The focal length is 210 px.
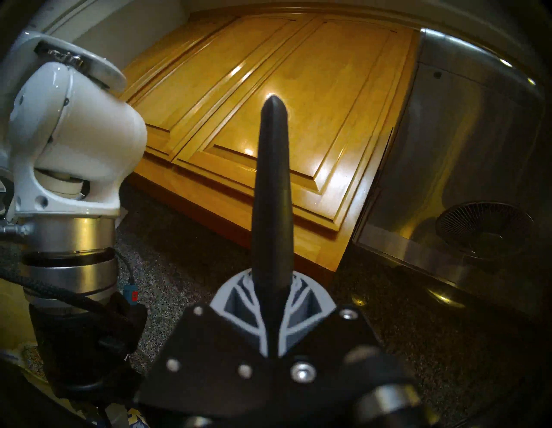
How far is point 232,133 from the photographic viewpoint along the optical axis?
489 mm

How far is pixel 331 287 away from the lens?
0.58m

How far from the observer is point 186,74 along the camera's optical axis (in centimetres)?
68.2

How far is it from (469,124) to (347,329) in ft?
1.07

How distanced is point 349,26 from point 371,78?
1.261ft

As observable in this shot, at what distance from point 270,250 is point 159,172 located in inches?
20.14

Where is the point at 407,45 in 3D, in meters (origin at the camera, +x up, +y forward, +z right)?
(0.546, 0.564, 0.443)

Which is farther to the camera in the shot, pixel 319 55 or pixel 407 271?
pixel 319 55

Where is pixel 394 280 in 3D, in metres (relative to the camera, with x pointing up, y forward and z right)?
(-0.189, 0.550, 0.337)

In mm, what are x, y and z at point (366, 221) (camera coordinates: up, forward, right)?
(-26, 549, 249)

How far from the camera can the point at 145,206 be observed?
2.751ft

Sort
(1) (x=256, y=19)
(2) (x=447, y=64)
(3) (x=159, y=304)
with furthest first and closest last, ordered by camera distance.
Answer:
1. (1) (x=256, y=19)
2. (3) (x=159, y=304)
3. (2) (x=447, y=64)

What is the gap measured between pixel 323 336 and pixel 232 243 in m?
0.65

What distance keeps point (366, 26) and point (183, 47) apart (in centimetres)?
76.9

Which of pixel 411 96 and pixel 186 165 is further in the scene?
pixel 186 165

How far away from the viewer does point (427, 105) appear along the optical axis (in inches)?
9.75

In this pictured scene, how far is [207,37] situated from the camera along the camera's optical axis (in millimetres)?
833

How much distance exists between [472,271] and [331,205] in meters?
0.46

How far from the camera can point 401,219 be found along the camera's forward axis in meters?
0.47

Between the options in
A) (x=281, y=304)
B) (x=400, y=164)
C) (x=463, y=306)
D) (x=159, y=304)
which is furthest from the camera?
(x=159, y=304)

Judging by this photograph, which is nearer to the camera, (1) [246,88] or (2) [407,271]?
(2) [407,271]

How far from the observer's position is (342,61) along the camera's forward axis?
557mm

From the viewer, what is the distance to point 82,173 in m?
0.14
